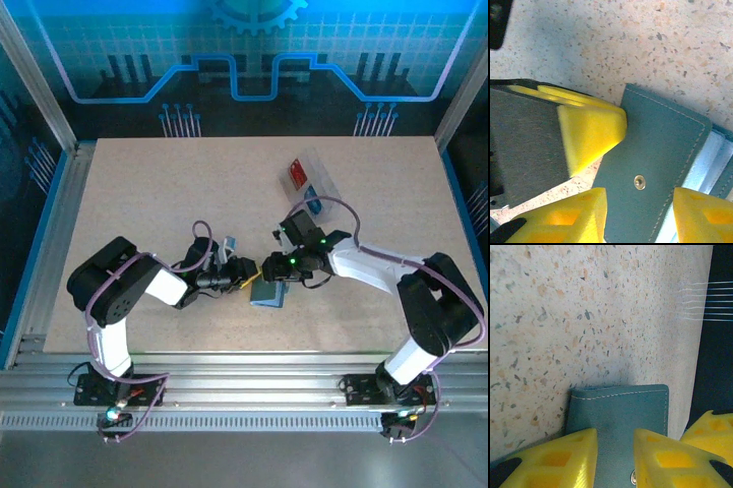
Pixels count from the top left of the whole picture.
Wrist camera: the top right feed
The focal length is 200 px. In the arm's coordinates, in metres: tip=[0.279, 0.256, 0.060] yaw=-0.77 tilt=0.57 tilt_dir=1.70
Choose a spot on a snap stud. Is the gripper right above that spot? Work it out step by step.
Snap stud: at (639, 182)
Spot straight below the gripper: (657, 179)
Error right in the image: about -0.012 m
Error up in the image: about -0.005 m
Image right, in the arm's axes = (cos(yaw), sin(yaw)) = (cos(-0.77), sin(-0.77)) = (0.718, -0.696)
Image up, in the arm's axes = (-sin(yaw), cos(yaw)) = (0.696, 0.718)
Move = error right * image right + error up * image up = -0.012 * (0.718, -0.696) + (-0.005) * (0.696, 0.718) = (-0.012, 0.005) m
Target = tip + move = (0.279, 0.256) + (-0.012, 0.005) = (0.267, 0.261) m
Distance to move = sqrt((-0.012)^2 + 0.005^2) = 0.013 m
Lined up (within 0.02 m)? 0.013 < 0.02, so yes
